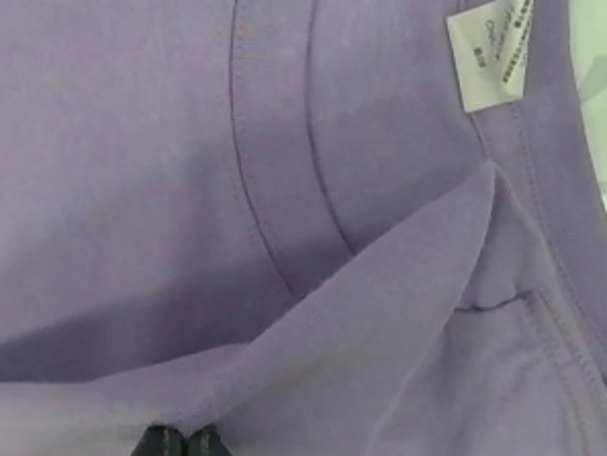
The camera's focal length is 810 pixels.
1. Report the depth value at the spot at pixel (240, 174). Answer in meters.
around 0.231 m
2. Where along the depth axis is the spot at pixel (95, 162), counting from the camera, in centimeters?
around 23.1 cm
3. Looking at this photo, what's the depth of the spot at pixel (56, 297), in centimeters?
around 23.9 cm
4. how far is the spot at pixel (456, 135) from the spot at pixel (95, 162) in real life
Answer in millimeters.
around 100 mm
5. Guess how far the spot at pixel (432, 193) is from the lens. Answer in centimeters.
around 23.1 cm
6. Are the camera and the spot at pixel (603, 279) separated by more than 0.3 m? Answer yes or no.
no
